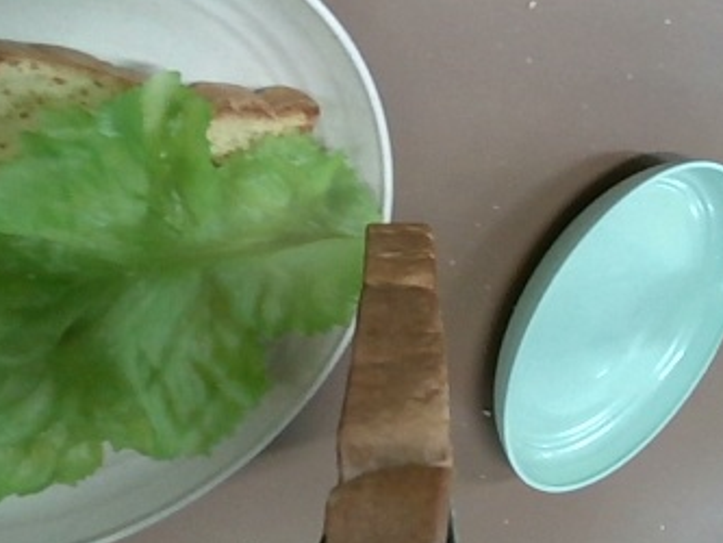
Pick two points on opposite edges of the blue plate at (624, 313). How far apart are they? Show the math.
Actual span ≈ 20.2 cm
Edges: (519, 472), (722, 167)
Span in pixels = sqrt((722 - 519)^2 + (472 - 167)^2) = 366 px
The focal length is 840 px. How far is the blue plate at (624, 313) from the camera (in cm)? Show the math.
Depth = focal length * actual span / span in pixels = 840 * 20.2 / 366 = 46.4 cm
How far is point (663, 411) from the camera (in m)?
0.545
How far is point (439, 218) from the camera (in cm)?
36.7
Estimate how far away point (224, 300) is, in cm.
25.5
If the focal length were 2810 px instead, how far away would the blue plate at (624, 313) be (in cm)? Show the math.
Depth = focal length * actual span / span in pixels = 2810 * 20.2 / 366 = 155.1 cm
